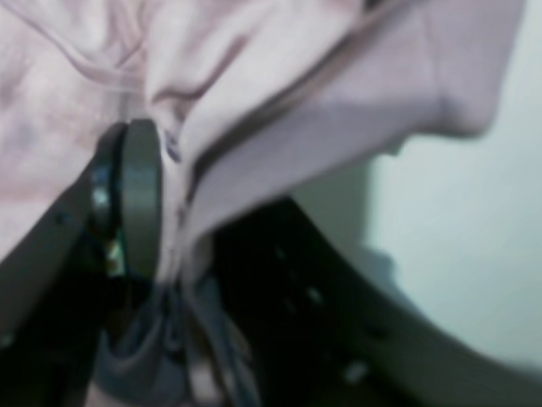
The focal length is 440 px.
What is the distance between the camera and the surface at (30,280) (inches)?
Approximately 2.5 inches
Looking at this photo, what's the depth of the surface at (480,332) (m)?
Approximately 0.143 metres
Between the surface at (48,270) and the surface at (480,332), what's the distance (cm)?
Approximately 12.7 centimetres
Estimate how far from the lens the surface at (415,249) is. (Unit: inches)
Approximately 5.4 inches
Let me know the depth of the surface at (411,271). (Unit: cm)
Approximately 13.9 centimetres
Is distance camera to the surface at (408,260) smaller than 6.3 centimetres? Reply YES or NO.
NO
